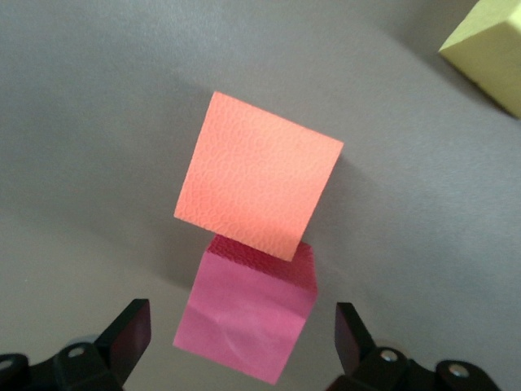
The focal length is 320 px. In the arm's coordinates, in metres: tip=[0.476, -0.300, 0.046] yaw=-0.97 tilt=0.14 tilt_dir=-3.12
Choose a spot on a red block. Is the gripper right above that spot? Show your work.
Red block: at (248, 322)
Where the gripper would land: (243, 318)
Gap right in the picture ≈ 0.003 m
Gap up in the picture ≈ 0.001 m
Picture right, in the arm's axes = (cos(yaw), sin(yaw)) = (cos(-0.97), sin(-0.97)) = (0.565, -0.825)
Picture up, in the arm's axes = (-sin(yaw), cos(yaw)) = (0.825, 0.565)
Move = gap right × picture right + gap up × picture up = 0.003 × (0.565, -0.825) + 0.001 × (0.825, 0.565) = (0.003, -0.002) m
New position = tip + move = (0.476, -0.300) + (0.003, -0.002) = (0.479, -0.302) m
Length of the move = √(0.003² + (-0.002)²) = 0.004 m
Lined up (within 0.02 m)? 0.004 < 0.02, so yes
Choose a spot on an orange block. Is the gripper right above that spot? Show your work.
Orange block: at (256, 187)
Where the gripper would land: (243, 318)
Gap right in the picture ≈ 0.010 m
Gap up in the picture ≈ 0.071 m
Picture right, in the arm's axes = (cos(yaw), sin(yaw)) = (cos(-0.97), sin(-0.97)) = (0.565, -0.825)
Picture up, in the arm's axes = (-sin(yaw), cos(yaw)) = (0.825, 0.565)
Move = gap right × picture right + gap up × picture up = 0.010 × (0.565, -0.825) + 0.071 × (0.825, 0.565) = (0.064, 0.032) m
New position = tip + move = (0.476, -0.300) + (0.064, 0.032) = (0.540, -0.268) m
Length of the move = √(0.064² + 0.032²) = 0.072 m
Lined up (within 0.02 m)? 0.072 ≥ 0.02, so no
